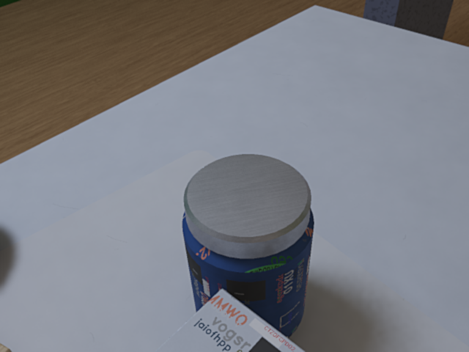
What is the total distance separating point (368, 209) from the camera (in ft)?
1.159

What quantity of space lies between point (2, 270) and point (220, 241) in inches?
7.89

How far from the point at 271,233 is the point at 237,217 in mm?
19

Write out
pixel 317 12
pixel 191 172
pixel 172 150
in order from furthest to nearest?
pixel 317 12 > pixel 172 150 > pixel 191 172

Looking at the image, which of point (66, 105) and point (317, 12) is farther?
point (66, 105)

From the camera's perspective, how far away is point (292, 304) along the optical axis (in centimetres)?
24.5

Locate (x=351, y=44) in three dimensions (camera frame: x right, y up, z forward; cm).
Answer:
(15.0, 16.9, 57.5)

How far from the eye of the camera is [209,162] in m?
0.404

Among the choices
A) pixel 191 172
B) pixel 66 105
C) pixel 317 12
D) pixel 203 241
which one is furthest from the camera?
pixel 66 105

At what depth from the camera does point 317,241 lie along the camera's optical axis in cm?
33.0

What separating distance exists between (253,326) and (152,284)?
5.02 inches

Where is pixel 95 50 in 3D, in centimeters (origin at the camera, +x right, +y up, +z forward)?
(-62.3, 56.3, 200.3)

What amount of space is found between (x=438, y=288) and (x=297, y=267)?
0.426 ft

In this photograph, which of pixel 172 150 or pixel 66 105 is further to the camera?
pixel 66 105

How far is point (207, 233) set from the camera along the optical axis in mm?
207

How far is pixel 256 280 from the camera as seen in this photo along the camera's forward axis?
0.216 m

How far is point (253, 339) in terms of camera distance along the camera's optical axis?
0.634 feet

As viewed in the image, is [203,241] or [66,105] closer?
[203,241]

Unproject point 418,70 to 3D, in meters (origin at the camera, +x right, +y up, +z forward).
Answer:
(0.214, 0.123, 0.518)

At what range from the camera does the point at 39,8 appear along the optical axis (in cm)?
242.1

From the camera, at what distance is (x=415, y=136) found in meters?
0.422

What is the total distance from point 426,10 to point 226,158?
1.564 metres

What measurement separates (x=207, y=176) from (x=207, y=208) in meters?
0.024
